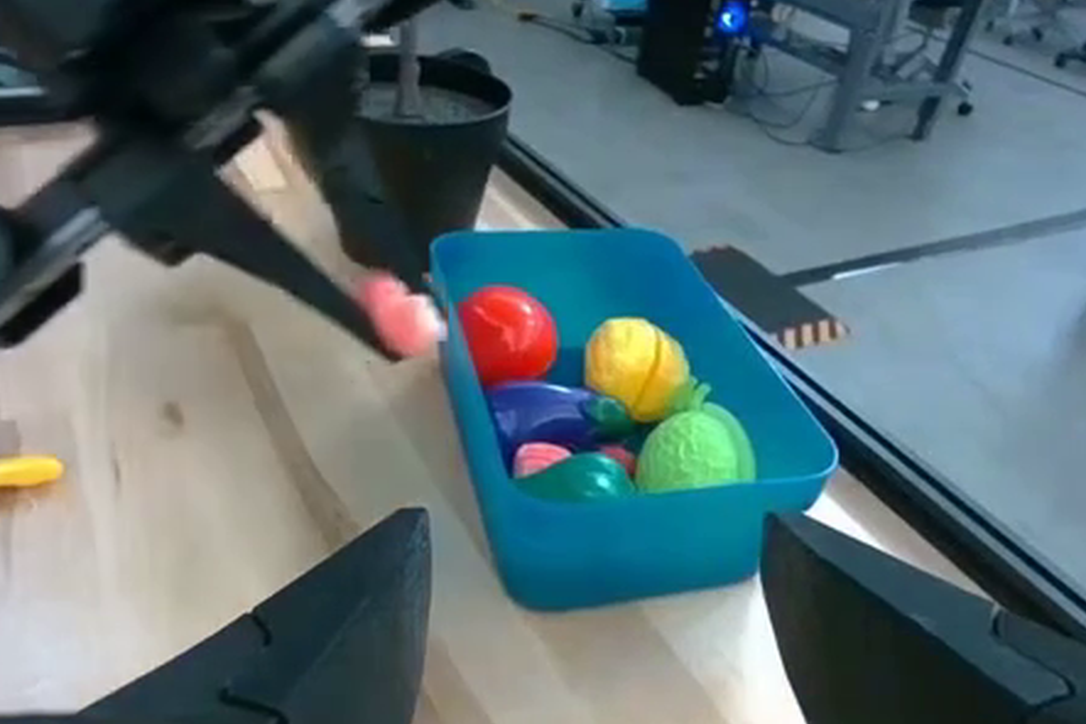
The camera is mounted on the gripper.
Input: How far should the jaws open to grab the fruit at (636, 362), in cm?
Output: 4.9 centimetres
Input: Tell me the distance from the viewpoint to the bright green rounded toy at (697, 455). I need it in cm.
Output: 31.4 centimetres
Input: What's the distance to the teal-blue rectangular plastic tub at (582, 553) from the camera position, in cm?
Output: 27.7 centimetres
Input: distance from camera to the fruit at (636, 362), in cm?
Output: 36.7 centimetres
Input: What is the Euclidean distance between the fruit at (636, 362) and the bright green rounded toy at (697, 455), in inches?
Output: 2.7 inches
